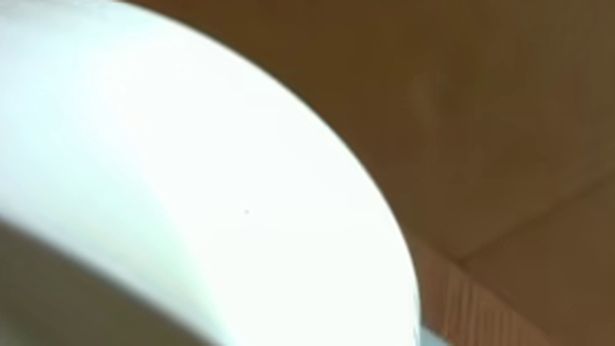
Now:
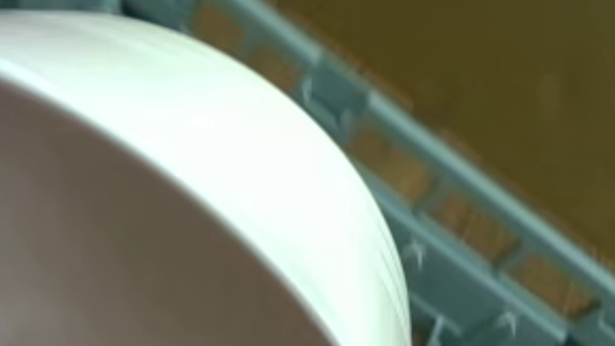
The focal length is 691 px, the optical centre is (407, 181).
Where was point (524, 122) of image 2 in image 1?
[387, 131]
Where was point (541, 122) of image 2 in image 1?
[409, 133]
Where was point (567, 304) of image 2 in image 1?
out of view
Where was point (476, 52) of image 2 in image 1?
[325, 41]
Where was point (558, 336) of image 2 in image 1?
out of view
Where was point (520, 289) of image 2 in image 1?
out of view
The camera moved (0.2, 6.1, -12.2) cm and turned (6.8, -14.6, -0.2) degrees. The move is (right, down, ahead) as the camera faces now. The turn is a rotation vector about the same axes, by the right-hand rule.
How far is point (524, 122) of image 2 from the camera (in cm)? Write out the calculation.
Same point in image 1: (387, 131)
Lens distortion: small
With the camera's turn undone = (387, 131) rotated by (-6.8, 14.6, 0.2) degrees = (566, 214)
Disparity in y = 214 - 122 = 92 px
Pixels from centre = 214 - 181 = 33 px
Depth = (focal length * move down - pixels from centre * move ahead) / disparity = (691 * 6.1 - 33 * (-12.2)) / 92 = (4215.1 - (-402.6)) / 92 = 4617.7 / 92 = 50.2 cm
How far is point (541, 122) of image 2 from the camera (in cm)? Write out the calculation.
Same point in image 1: (409, 133)
Lens distortion: small
With the camera's turn undone = (409, 133) rotated by (-6.8, 14.6, 0.2) degrees = (589, 216)
Disparity in y = 216 - 122 = 94 px
Pixels from centre = 216 - 181 = 35 px
Depth = (focal length * move down - pixels from centre * move ahead) / disparity = (691 * 6.1 - 35 * (-12.2)) / 94 = (4215.1 - (-427)) / 94 = 4642.1 / 94 = 49.4 cm
